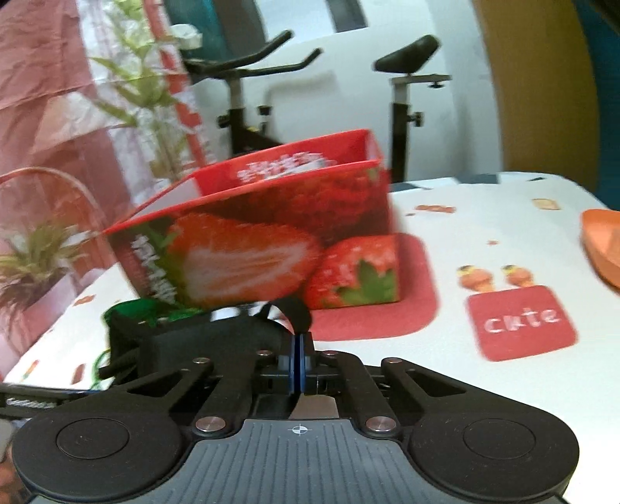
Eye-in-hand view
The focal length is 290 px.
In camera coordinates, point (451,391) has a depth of 7.3 cm.
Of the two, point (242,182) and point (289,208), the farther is point (242,182).
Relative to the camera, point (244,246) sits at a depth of 24.8 cm.
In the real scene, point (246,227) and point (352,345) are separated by 13.0 cm, point to point.
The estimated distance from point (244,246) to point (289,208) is 5.6 cm.
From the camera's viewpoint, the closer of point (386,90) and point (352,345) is point (352,345).
